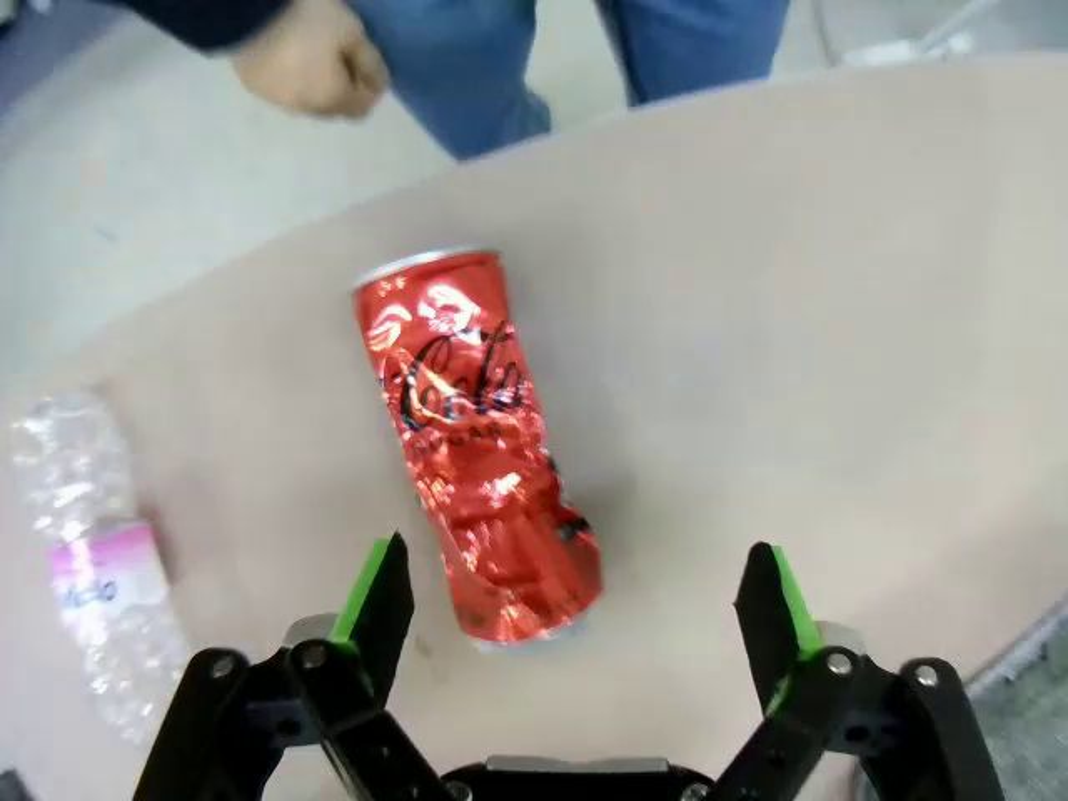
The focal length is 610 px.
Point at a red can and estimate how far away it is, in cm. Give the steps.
Position in the image: (474, 443)
Edge pixels: (417, 257), (546, 635)
Span in pixels = sqrt((546 - 417)^2 + (635 - 257)^2) = 399 px
Real span ≈ 12.0 cm
Distance = focal length * real span / span in pixels = 610 * 12.0 / 399 = 18.3 cm
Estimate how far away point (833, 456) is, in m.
0.226
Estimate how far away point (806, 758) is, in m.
0.075
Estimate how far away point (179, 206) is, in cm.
106.9
